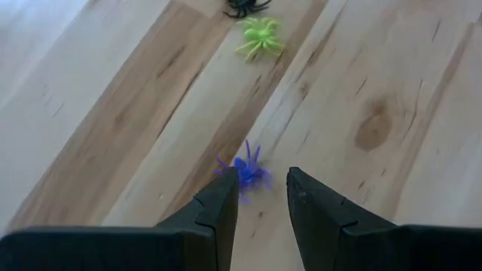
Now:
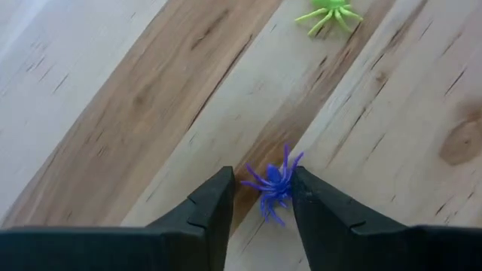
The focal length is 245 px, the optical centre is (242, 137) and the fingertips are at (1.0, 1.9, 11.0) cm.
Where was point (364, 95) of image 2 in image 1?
[293, 101]
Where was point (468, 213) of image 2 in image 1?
[384, 187]
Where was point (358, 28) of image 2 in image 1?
[283, 53]
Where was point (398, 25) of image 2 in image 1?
[313, 48]
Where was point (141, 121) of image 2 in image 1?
[121, 134]
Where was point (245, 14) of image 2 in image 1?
[197, 48]
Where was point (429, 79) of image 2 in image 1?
[341, 86]
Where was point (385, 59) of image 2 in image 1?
[305, 74]
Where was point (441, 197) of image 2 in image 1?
[361, 175]
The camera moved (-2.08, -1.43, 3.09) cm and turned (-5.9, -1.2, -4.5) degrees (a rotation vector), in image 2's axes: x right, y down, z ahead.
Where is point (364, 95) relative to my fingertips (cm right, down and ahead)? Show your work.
In image 1: (293, 101)
Lens distortion: small
With the camera's turn undone = (293, 101) rotated by (5.9, 1.2, 4.5) degrees = (303, 79)
Disparity in x = 303 - 364 = -61 px
Pixels from centre = 303 - 242 = 61 px
Depth = (focal length · move right - pixels from centre · move ahead) / disparity = (245 · (-2.08) - 61 · 3.09) / (-61) = (-509.6 - 188.49) / (-61) = -698.09 / (-61) = 11.4 cm
Right of the camera = (x - centre x) · depth / focal length = (364 - 242) · 11.4 / 245 = 5.7 cm
Down from the camera = (y - centre y) · depth / focal length = (95 - 137) · 11.4 / 245 = -2.0 cm
Offset = (right, down, depth) - fingertips = (5.7, -2.0, 11.4) - (1.0, 1.9, 11.0) = (4.7, -3.9, 0.4) cm
If I closed now, would that point be between the fingertips? no
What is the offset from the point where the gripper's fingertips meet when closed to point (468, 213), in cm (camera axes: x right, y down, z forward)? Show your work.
In image 1: (384, 187)
Lens distortion: small
With the camera's turn undone = (384, 187) rotated by (5.9, 1.2, 4.5) degrees = (385, 173)
Disparity in x = 385 - 468 = -83 px
Pixels from centre = 385 - 242 = 143 px
Depth = (focal length · move right - pixels from centre · move ahead) / disparity = (245 · (-2.08) - 143 · 3.09) / (-83) = (-509.6 - 441.87) / (-83) = -951.47 / (-83) = 11.5 cm
Right of the camera ≈ 10.8 cm
Down from the camera ≈ 3.6 cm
Offset = (right, down, depth) - fingertips = (10.8, 3.6, 11.5) - (1.0, 1.9, 11.0) = (9.8, 1.7, 0.5) cm
If I closed now, would that point be between the fingertips? no
